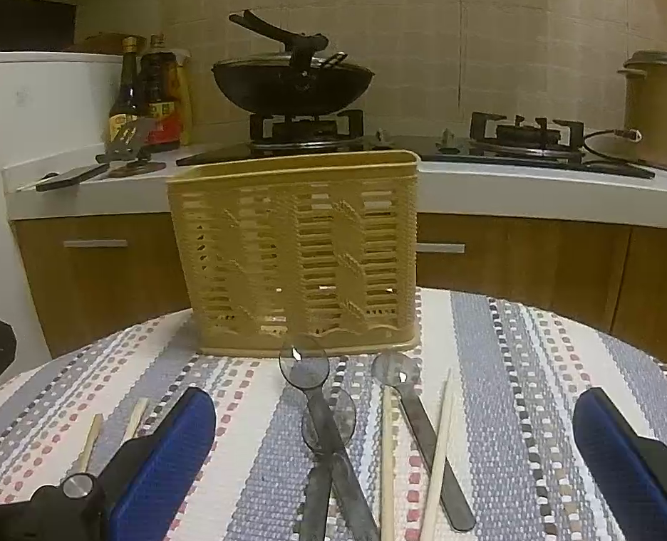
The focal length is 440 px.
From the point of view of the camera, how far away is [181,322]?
41.0 centimetres

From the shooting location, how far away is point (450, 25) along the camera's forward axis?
3.016ft

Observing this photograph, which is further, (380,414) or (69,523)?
(380,414)

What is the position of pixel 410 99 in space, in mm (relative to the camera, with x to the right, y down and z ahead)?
(178, -420, 1005)

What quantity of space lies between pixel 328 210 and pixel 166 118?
821 millimetres

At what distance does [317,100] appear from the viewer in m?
0.717

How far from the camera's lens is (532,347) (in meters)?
0.320

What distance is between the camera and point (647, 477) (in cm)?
6.2

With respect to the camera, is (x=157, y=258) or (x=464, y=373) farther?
(x=157, y=258)

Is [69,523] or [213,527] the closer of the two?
[69,523]

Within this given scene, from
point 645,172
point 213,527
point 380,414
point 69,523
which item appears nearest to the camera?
point 69,523

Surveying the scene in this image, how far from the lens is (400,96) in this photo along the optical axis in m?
1.009

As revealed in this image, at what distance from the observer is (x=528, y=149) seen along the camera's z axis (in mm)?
658

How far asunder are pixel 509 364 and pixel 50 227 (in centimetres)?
70.4

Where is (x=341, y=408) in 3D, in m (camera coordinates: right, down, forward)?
(0.004, 0.091, 0.281)

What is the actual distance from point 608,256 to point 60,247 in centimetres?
83.7

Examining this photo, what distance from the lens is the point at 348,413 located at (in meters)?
0.276

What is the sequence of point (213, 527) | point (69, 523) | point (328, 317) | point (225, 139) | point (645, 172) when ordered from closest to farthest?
point (69, 523) → point (213, 527) → point (328, 317) → point (645, 172) → point (225, 139)

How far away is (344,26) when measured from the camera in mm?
969

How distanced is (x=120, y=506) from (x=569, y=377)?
29.9 centimetres

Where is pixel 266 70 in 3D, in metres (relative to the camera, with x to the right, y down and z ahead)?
(-0.116, -0.322, 0.657)

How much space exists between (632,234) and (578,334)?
258mm

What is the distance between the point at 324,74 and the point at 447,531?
663 mm
